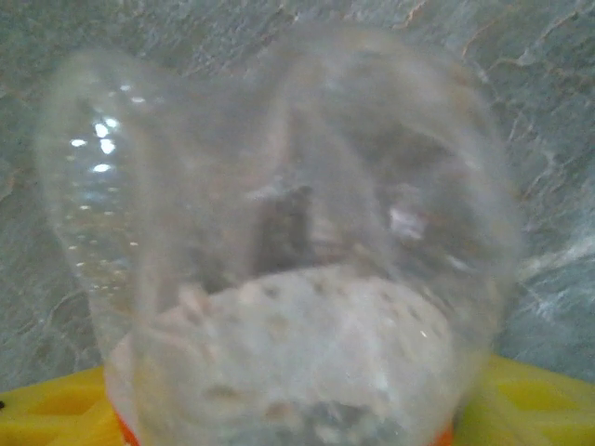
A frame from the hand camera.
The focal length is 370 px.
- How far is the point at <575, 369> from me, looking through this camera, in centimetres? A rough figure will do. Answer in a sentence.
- From where the picture was taken, the point at <575, 369> is about 9cm away.
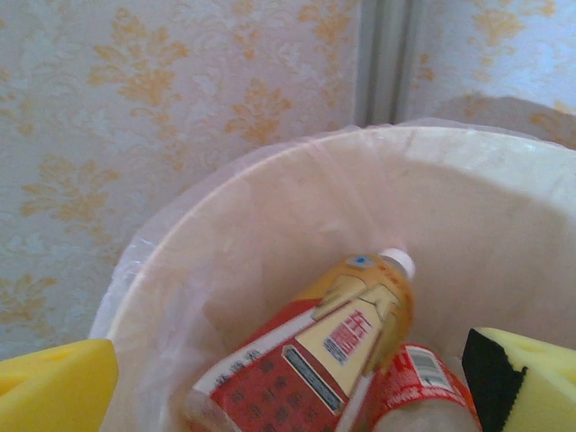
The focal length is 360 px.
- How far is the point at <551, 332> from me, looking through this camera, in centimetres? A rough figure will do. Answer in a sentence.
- From where the picture was taken, the point at <551, 332> is about 22cm away.
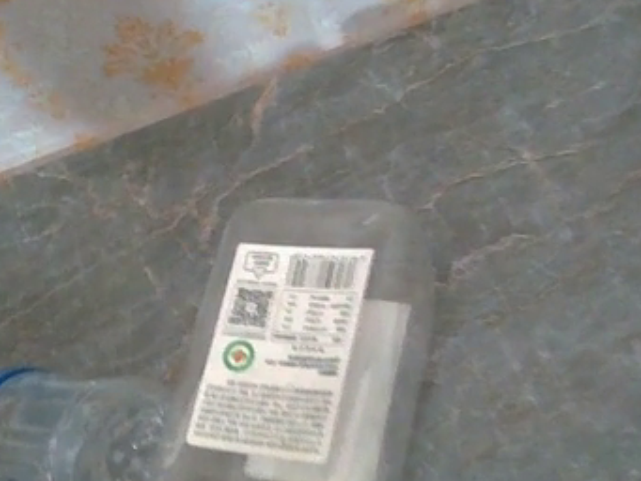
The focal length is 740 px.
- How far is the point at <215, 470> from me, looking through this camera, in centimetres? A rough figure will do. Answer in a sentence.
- From where the picture was taken, the point at <215, 470> is about 26cm away.
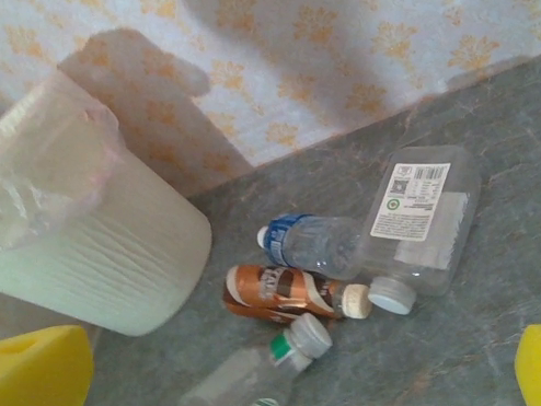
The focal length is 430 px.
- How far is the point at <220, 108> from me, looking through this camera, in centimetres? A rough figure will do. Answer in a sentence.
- From where the picture was taken, the point at <220, 108> is about 63cm away.
